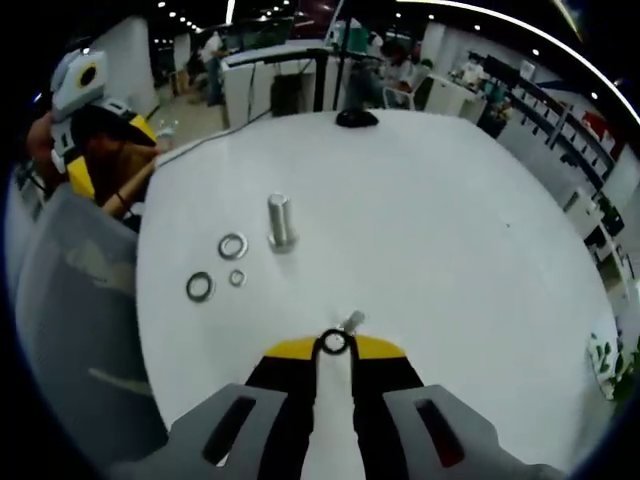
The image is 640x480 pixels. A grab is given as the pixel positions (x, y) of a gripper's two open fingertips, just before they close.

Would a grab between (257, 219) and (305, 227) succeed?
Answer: Yes

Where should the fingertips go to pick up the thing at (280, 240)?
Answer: [[253, 223], [309, 220]]

